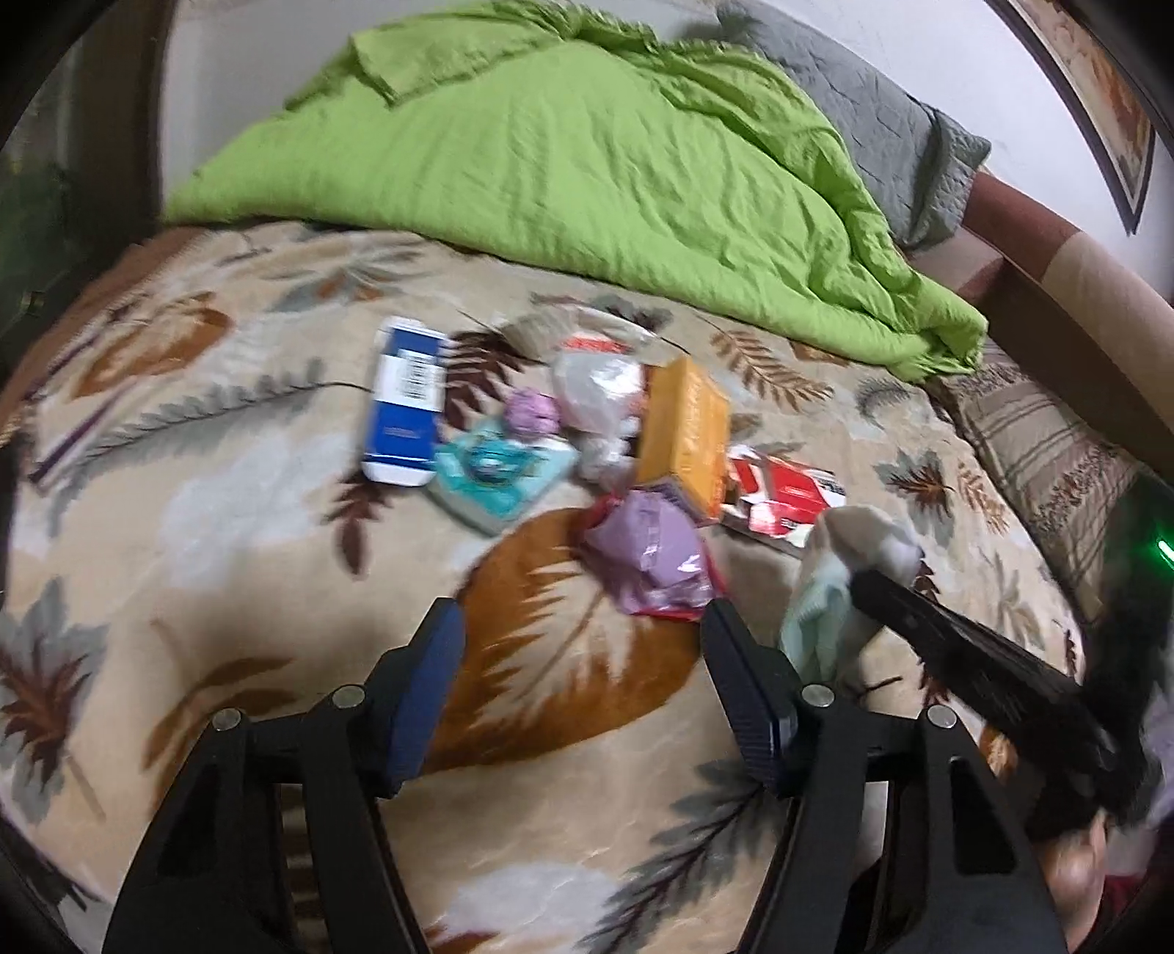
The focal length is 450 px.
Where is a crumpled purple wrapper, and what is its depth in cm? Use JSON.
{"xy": [654, 551], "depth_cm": 19.6}
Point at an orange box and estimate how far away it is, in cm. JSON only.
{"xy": [687, 437], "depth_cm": 23.4}
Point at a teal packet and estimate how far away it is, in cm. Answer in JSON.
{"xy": [503, 470], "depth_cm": 22.3}
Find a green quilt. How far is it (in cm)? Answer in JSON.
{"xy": [588, 162], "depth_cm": 45.0}
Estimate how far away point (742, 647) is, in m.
0.087
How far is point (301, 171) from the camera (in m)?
0.346
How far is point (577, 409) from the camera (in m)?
0.239
